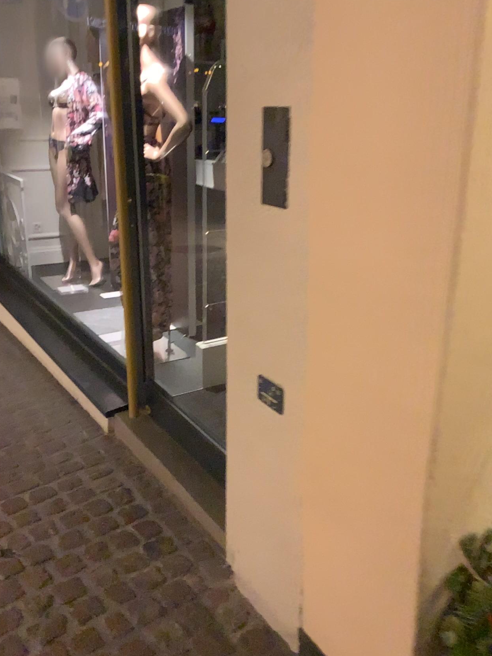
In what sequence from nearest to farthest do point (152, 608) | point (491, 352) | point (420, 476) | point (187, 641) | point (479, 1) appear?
point (479, 1) → point (491, 352) → point (420, 476) → point (187, 641) → point (152, 608)

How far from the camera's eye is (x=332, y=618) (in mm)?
1483

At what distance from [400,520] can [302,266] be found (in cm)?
54

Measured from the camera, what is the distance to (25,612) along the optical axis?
1829mm

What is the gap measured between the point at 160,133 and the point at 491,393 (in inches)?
68.1

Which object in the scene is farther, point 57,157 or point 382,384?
point 57,157

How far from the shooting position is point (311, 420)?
1409 mm

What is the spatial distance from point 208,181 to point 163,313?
0.62 m

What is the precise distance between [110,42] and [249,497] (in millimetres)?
1645

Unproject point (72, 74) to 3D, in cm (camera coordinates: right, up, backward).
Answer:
(-123, 179, -441)

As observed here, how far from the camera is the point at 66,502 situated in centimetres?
234

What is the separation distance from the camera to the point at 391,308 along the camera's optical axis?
110cm

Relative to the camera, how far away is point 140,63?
2.28 metres

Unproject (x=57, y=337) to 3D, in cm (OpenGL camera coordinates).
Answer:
(-112, -6, -371)

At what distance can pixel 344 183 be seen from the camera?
1.16 meters

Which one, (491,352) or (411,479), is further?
(411,479)

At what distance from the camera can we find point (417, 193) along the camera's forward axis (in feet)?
3.27

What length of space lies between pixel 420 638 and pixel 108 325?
2644 millimetres

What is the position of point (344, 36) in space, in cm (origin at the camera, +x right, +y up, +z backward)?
(17, 50, -108)

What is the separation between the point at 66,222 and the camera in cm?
476

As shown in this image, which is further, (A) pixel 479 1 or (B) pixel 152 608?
(B) pixel 152 608

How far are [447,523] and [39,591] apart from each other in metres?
1.33

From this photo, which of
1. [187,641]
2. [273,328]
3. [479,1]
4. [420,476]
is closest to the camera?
[479,1]
